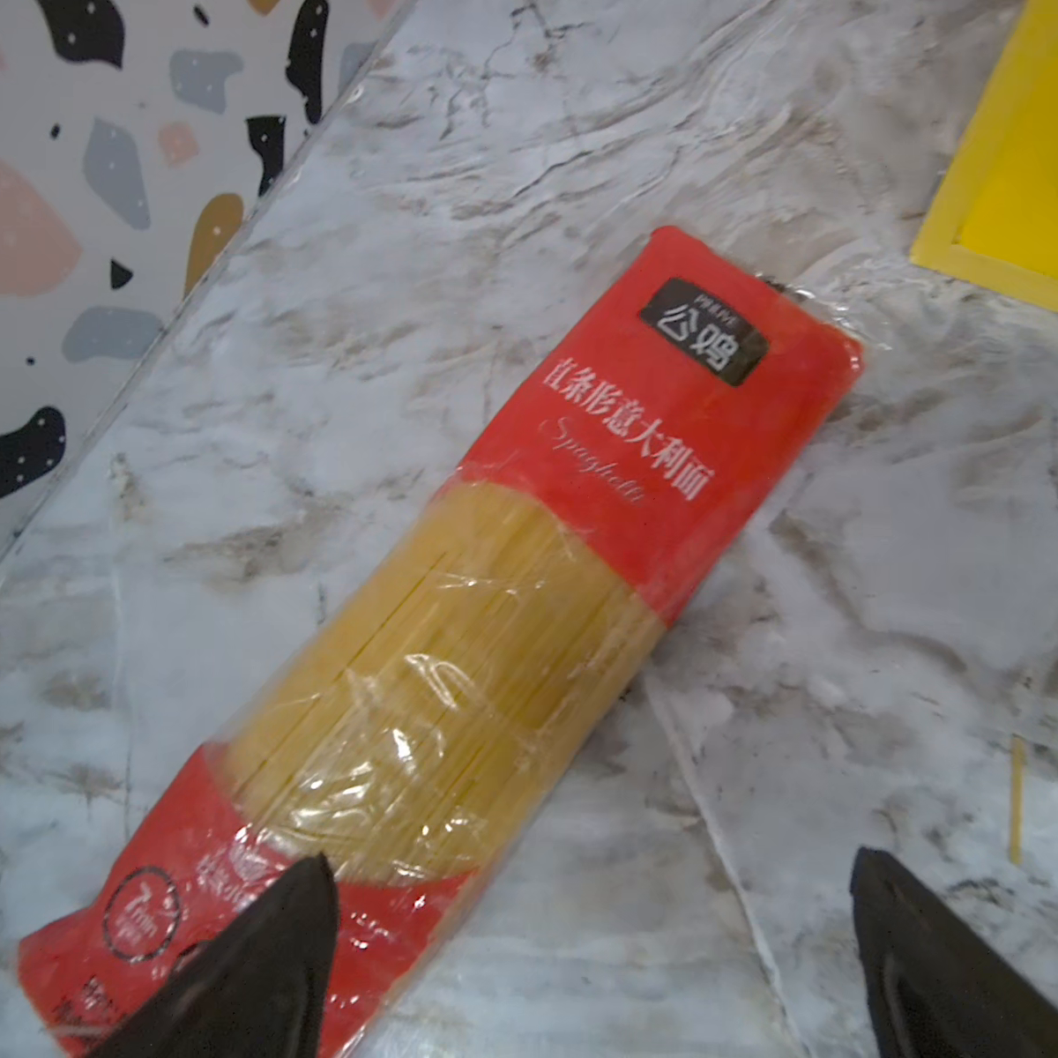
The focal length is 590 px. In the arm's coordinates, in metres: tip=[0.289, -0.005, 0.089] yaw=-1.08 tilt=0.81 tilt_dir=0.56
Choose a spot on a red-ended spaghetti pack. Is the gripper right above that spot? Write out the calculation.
Red-ended spaghetti pack: pixel (394, 755)
Spot straight below the gripper: (614, 848)
Gap right in the image ≈ -0.057 m
Gap up in the image ≈ 0.023 m
Image right, in the arm's axes = (cos(yaw), sin(yaw)) = (cos(-1.08), sin(-1.08)) = (0.471, -0.882)
Image up, in the arm's axes = (-sin(yaw), cos(yaw)) = (0.882, 0.471)
Move = gap right * image right + gap up * image up = -0.057 * (0.471, -0.882) + 0.023 * (0.882, 0.471) = (-0.007, 0.061) m
Target = tip + move = (0.289, -0.005) + (-0.007, 0.061) = (0.282, 0.056) m
Length of the move = sqrt((-0.007)^2 + 0.061^2) = 0.061 m
Lined up (within 0.02 m)? 0.061 >= 0.02, so no
